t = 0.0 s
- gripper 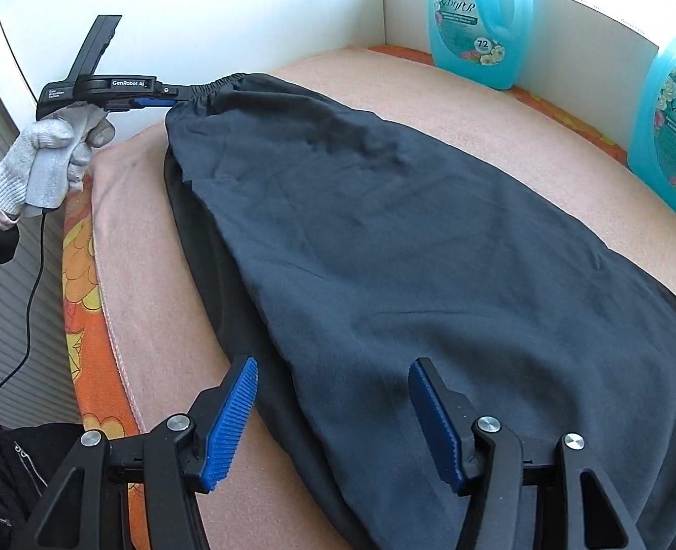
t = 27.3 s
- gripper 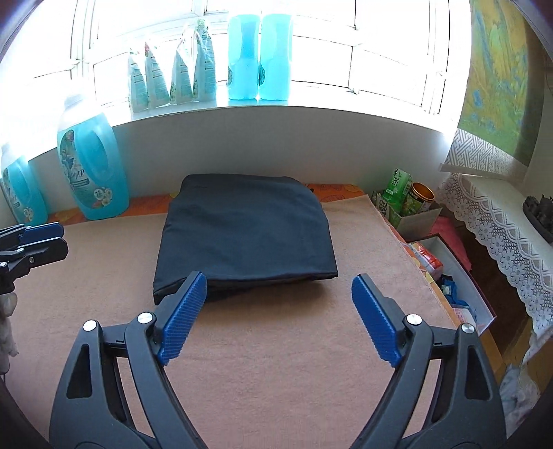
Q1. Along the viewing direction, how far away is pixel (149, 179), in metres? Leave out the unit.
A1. 0.380

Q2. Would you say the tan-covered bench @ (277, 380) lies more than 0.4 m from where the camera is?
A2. Nope.

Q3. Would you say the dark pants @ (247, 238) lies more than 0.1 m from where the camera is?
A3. Yep.

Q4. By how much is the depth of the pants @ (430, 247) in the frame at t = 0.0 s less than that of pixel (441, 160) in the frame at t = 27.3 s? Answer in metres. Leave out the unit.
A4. 0.302

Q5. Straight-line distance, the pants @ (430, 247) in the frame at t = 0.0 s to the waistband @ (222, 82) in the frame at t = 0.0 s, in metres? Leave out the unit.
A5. 0.333

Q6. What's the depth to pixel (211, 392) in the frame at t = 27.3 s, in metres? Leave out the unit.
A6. 0.152

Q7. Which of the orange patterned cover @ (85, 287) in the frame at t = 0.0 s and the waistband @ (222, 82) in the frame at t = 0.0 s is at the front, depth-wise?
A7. orange patterned cover

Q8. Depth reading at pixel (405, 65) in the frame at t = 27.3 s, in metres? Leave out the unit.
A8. 0.957

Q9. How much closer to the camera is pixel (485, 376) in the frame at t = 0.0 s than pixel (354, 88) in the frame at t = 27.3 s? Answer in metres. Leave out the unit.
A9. 0.874

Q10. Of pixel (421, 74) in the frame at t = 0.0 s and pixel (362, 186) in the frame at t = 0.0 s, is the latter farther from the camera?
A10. Nope.

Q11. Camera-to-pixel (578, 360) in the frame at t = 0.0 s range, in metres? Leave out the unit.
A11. 0.123

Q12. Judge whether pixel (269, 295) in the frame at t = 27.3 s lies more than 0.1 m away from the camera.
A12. Yep.

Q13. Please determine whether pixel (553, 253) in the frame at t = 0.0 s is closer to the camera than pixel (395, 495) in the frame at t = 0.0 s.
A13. Nope.

